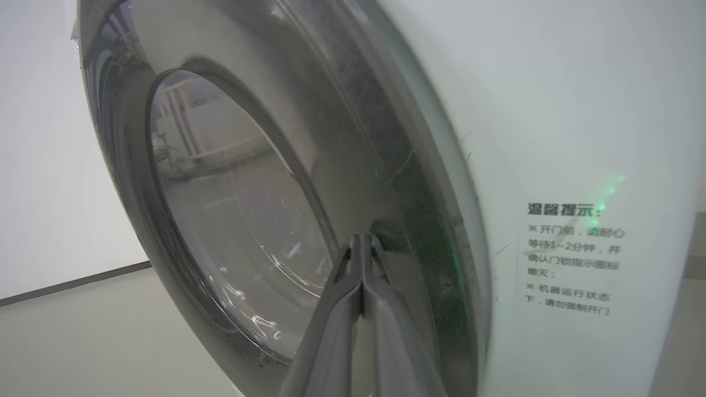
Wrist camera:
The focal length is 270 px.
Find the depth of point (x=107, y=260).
About 102.3 centimeters.
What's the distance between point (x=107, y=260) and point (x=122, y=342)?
About 41.5 centimeters.
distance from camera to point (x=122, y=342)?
About 77.0 centimeters.
